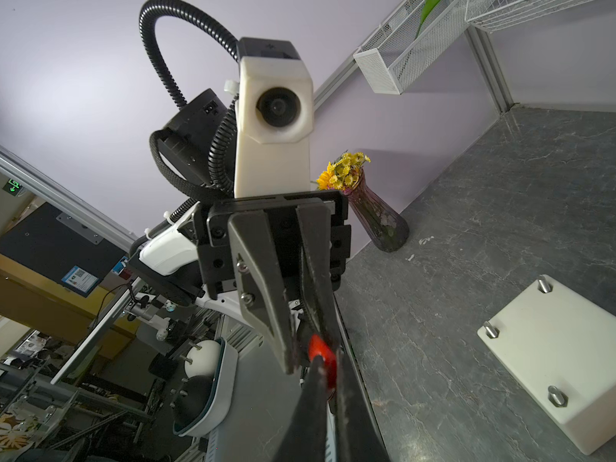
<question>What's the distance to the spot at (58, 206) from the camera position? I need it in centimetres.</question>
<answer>67 centimetres</answer>
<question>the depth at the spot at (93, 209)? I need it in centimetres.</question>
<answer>70 centimetres</answer>
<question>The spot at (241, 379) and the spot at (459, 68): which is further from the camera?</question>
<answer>the spot at (241, 379)</answer>
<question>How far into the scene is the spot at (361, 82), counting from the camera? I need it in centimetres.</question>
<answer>65 centimetres</answer>
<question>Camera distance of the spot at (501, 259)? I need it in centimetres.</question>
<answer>46 centimetres</answer>
